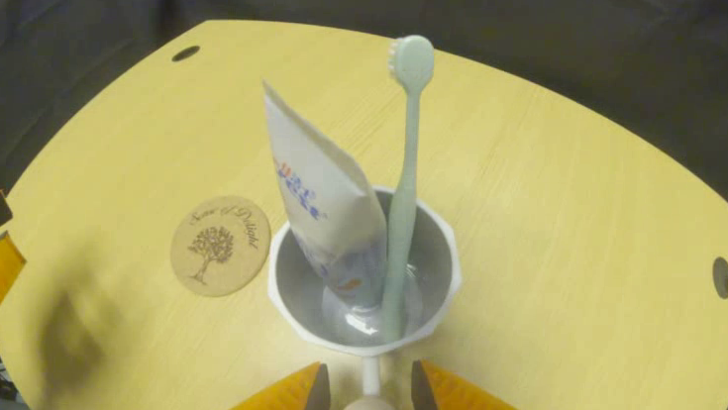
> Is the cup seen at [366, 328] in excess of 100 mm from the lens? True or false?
True
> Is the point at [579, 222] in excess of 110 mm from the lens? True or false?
True
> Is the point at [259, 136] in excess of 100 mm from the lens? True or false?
True
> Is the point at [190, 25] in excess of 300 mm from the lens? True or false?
True
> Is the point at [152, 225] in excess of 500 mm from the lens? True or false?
False
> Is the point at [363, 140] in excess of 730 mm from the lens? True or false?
False
